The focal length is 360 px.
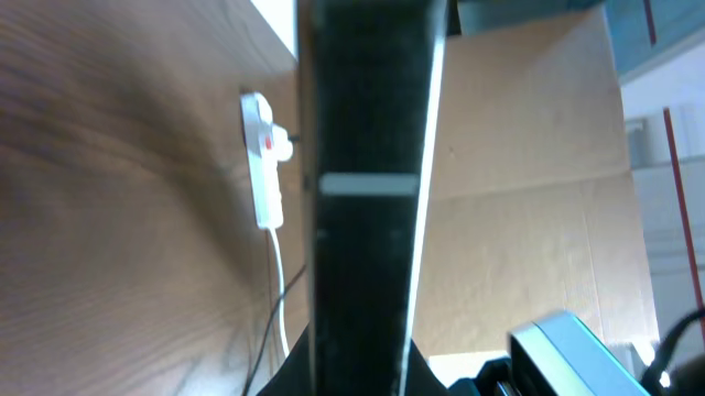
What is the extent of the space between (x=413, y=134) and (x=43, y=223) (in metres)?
0.27

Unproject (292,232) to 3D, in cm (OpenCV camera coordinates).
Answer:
(-12.6, 6.7, 71.5)

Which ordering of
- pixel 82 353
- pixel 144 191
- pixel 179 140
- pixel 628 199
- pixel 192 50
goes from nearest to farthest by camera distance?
pixel 82 353, pixel 144 191, pixel 179 140, pixel 192 50, pixel 628 199

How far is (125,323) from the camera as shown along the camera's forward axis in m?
0.28

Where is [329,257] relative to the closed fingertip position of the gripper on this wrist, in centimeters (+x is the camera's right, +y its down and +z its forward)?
(-0.3, -2.5, -4.4)

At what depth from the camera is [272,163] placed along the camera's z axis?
571mm

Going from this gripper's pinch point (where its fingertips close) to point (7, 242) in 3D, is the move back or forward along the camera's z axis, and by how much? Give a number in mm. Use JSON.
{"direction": "forward", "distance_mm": 106}

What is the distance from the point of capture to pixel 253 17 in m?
0.65

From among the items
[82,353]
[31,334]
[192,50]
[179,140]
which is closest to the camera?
[31,334]

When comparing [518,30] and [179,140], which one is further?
[518,30]

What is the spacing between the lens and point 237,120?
52.8 cm

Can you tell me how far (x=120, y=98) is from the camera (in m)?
0.30

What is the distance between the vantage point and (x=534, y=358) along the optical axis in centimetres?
12.1

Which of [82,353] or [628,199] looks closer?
[82,353]

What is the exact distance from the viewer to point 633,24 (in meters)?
2.71

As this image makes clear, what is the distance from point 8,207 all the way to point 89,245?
0.189 ft

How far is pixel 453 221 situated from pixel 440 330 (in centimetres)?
28.9

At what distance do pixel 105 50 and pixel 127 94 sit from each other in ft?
0.12

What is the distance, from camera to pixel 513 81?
2.938 feet

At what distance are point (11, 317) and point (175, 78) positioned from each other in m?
0.27

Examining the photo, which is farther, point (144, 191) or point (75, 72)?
point (144, 191)

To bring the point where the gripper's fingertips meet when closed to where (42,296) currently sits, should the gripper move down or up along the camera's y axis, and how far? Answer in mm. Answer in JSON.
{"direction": "down", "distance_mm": 26}

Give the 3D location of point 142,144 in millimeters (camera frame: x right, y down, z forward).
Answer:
(-193, -49, 321)

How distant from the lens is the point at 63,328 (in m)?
0.23

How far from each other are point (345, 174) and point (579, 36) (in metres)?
1.07

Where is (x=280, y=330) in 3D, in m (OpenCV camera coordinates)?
(-0.124, 0.217, 0.589)

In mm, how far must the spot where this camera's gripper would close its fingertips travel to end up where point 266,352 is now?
486
